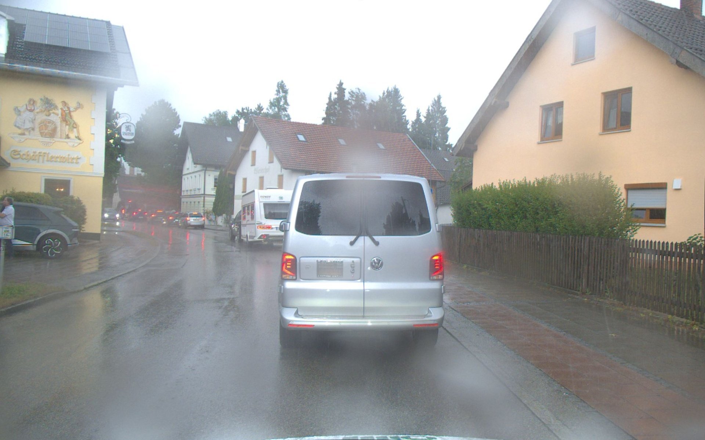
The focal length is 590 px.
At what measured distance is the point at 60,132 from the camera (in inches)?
1000

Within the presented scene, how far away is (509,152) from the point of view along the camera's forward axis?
21.4 metres

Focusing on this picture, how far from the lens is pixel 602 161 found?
1777cm

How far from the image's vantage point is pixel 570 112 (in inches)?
745

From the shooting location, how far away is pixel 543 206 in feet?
41.9

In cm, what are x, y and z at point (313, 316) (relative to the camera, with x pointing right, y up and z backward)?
(-46, -99, -608)

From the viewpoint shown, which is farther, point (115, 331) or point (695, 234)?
point (695, 234)

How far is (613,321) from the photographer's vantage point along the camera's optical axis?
27.0 feet

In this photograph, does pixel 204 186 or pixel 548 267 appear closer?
pixel 548 267

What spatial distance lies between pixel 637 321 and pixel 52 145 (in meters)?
24.1

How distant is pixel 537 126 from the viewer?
20248 millimetres

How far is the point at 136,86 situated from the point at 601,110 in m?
18.8

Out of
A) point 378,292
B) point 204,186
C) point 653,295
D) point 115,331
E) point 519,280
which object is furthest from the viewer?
point 204,186

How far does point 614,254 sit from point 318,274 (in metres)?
6.15

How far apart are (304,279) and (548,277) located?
772 centimetres

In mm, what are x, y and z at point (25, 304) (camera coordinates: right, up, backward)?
(-5625, -1423, -10021)

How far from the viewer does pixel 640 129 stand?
54.5 feet

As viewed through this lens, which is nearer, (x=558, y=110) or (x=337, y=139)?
(x=558, y=110)

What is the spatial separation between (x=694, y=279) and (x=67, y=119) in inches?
980

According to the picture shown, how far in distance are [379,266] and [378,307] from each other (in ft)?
1.33

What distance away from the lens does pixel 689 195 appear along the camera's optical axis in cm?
1524

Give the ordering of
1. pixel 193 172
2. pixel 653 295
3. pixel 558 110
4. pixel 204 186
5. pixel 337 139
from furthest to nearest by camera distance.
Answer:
pixel 193 172 > pixel 204 186 > pixel 337 139 > pixel 558 110 > pixel 653 295

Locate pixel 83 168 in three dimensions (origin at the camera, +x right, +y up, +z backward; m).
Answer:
(-11.96, 2.01, -25.82)
